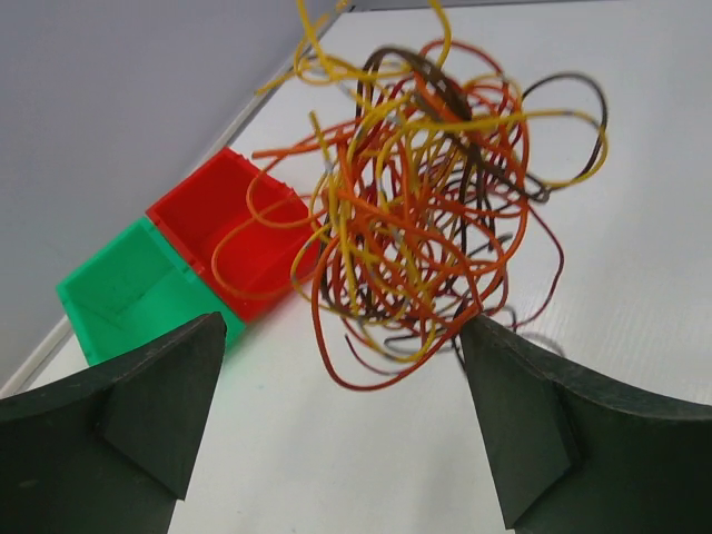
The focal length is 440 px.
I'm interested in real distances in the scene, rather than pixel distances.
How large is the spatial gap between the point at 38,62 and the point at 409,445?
544 millimetres

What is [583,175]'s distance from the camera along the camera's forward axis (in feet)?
1.354

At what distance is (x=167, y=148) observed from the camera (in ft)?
2.019

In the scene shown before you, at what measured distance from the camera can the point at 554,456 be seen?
0.080m

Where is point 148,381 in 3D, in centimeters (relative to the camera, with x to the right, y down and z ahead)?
(-4.7, 2.4, 9.7)

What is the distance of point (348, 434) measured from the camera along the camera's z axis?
0.356m

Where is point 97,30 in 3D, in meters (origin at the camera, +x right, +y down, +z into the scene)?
(-0.306, -0.283, 0.503)

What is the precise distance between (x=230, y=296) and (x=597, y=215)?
1.145ft

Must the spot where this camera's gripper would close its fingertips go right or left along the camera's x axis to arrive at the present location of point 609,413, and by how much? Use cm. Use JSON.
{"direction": "right", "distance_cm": 4.3}

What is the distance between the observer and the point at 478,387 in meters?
0.130

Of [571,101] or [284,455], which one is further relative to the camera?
[571,101]

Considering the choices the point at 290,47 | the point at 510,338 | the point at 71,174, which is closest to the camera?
the point at 510,338

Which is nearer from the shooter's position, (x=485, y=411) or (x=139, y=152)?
(x=485, y=411)

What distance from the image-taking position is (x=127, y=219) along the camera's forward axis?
595 mm

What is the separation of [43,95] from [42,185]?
0.326 ft

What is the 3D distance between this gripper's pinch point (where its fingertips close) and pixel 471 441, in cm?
22.4

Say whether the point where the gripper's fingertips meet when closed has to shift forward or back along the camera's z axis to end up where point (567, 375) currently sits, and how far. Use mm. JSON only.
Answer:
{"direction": "back", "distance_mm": 61}

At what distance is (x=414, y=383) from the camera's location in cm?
36.3

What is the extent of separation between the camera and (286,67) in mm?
732

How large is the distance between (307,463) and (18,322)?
1.356 feet

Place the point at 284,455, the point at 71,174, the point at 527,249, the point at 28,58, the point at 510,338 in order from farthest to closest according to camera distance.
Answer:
the point at 71,174, the point at 28,58, the point at 527,249, the point at 284,455, the point at 510,338

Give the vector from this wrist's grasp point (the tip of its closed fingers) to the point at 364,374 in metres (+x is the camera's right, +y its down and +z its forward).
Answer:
(0.010, 0.072, 0.232)

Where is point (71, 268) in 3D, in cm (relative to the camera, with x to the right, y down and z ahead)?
(-36.7, -0.6, 55.0)

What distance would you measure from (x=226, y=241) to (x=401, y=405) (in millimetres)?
289

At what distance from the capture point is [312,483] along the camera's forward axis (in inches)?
13.48

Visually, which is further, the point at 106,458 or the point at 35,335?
the point at 35,335

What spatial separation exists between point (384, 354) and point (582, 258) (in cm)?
19.1
